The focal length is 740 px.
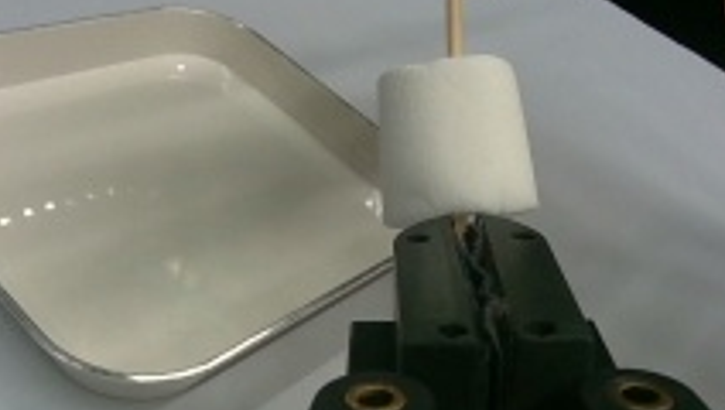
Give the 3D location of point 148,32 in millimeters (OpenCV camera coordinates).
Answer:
(-85, -68, 304)

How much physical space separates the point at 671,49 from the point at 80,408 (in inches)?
17.81

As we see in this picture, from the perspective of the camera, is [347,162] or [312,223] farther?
[347,162]

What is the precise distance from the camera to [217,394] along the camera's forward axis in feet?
0.658

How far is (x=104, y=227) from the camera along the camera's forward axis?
23.3cm

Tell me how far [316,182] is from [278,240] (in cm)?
3.7

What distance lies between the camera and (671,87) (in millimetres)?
454

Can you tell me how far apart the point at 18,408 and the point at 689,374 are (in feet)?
0.715

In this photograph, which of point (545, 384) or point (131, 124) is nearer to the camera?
point (545, 384)

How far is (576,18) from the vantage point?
48.9cm

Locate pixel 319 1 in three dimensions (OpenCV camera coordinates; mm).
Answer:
(-22, -106, 398)

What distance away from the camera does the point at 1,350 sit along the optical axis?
19.3 centimetres

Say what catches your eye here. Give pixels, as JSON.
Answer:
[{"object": "thin wooden skewer", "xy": [456, 8]}]

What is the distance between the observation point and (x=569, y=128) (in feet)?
1.230

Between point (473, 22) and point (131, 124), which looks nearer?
point (131, 124)

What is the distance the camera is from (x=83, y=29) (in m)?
0.283

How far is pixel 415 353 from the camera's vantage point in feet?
0.245

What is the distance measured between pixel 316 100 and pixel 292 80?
0.014 m
